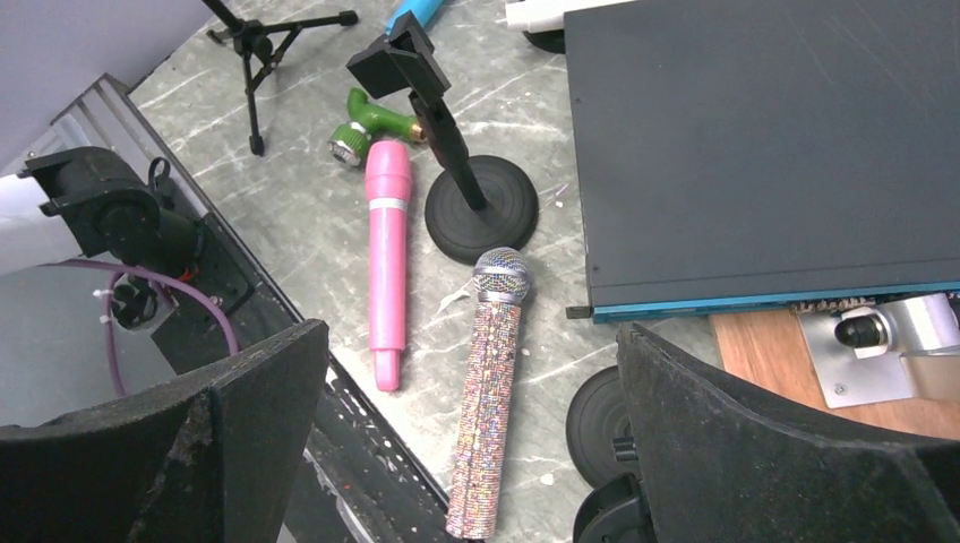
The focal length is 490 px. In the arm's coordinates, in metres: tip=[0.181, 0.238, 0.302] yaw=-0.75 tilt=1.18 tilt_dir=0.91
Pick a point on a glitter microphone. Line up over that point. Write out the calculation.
Glitter microphone: pixel (502, 274)
Where the gripper would land: (554, 389)
Gap right in the picture ≈ -0.036 m
Gap up in the picture ≈ 0.091 m
Picture right, in the arm's axes = (cos(yaw), sin(yaw)) = (cos(-0.75), sin(-0.75)) = (0.732, -0.682)
Picture up, in the arm's axes = (-sin(yaw), cos(yaw)) = (0.682, 0.732)
Move = gap right × picture right + gap up × picture up = -0.036 × (0.732, -0.682) + 0.091 × (0.682, 0.732) = (0.036, 0.091) m
Target = tip + move = (0.181, 0.238) + (0.036, 0.091) = (0.217, 0.329) m
Distance to move = √(0.036² + 0.091²) = 0.098 m
Already lined up (within 0.02 m)? 0.098 ≥ 0.02, so no
